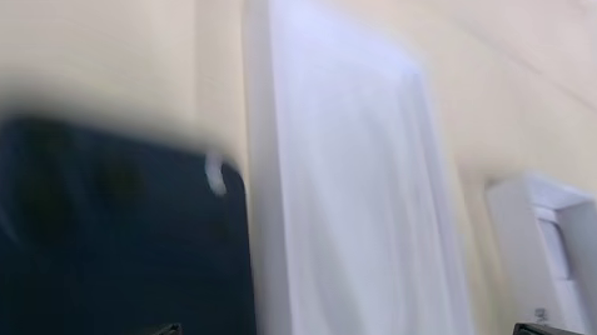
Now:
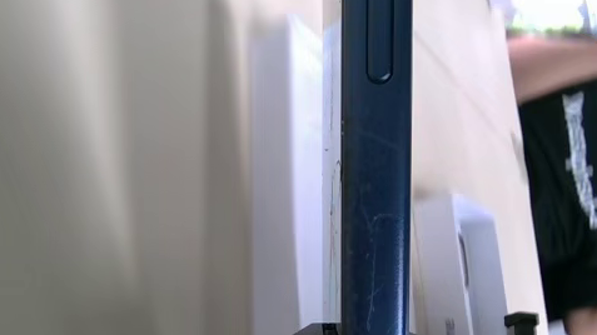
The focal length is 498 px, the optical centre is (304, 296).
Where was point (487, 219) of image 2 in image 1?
[584, 206]
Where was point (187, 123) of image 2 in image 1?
[202, 140]
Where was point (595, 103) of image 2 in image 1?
out of view
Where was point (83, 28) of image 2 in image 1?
[99, 75]
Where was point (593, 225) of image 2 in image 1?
out of view
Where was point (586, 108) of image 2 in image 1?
out of view
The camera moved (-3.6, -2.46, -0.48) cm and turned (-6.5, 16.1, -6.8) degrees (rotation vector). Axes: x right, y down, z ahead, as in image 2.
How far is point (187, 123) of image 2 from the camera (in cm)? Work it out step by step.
Same point in image 1: (202, 140)
Lens distortion: small
With the camera's turn undone = (202, 140) rotated by (6.5, -16.1, 6.8) degrees = (61, 33)
Disparity in x = 61 − 187 = -126 px
Pixels from centre = 61 − 304 = -243 px
Depth = (focal length × move right − pixels from centre × move ahead) / disparity = (498 × (-3.6) − (-243) × (-0.48)) / (-126) = (-1792.8 − 116.64) / (-126) = -1909.44 / (-126) = 15.2 cm
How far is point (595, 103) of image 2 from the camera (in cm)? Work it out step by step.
Same point in image 1: out of view, so can't triangulate
Estimated depth ≈ 86.7 cm
